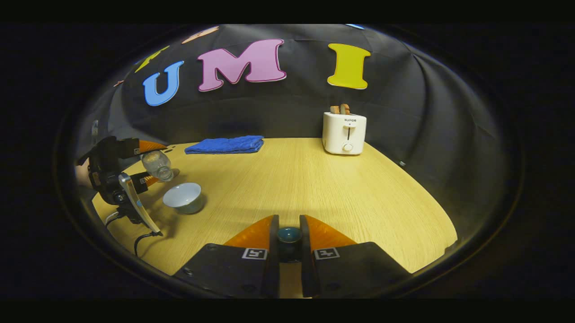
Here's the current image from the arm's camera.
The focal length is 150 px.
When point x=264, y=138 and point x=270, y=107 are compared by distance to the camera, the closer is point x=270, y=107.
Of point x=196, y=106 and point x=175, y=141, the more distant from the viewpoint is point x=175, y=141.
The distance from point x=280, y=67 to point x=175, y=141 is 72 cm.
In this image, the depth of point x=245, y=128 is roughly 63 cm.
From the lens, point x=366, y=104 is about 52 cm away.
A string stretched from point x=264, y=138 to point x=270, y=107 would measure 17 cm.
